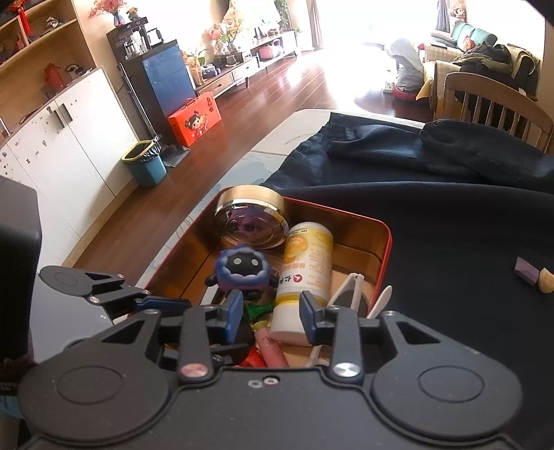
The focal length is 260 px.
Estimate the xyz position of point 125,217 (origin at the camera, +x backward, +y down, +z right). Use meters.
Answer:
(-1.580, -0.130, -1.009)

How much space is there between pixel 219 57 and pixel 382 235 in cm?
302.5

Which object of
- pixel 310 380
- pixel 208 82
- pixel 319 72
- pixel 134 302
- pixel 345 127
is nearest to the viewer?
pixel 310 380

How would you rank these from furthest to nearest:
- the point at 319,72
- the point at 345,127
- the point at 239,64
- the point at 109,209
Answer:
1. the point at 319,72
2. the point at 239,64
3. the point at 109,209
4. the point at 345,127

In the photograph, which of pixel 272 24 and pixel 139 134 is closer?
pixel 139 134

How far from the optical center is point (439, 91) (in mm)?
1256

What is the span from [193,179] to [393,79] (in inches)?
83.55

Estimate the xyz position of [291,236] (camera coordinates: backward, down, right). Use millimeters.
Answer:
(-243, 0, 18)

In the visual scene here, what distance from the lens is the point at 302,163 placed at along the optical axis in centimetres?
37.5

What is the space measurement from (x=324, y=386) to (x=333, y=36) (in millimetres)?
4777

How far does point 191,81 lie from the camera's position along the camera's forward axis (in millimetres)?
1918

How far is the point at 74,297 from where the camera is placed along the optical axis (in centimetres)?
11.8

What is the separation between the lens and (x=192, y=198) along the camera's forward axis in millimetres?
1560

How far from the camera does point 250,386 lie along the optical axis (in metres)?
0.052

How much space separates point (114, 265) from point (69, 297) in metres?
1.466

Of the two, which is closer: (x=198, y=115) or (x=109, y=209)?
(x=109, y=209)

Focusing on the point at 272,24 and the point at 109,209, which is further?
the point at 272,24

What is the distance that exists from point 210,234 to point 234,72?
2779mm

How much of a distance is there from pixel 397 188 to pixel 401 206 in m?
0.022

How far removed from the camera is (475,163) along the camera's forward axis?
28.2 cm

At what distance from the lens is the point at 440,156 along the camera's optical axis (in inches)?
12.85

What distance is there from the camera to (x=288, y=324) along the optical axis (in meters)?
0.188

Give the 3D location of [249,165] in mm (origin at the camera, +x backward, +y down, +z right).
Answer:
(-404, -114, -36)
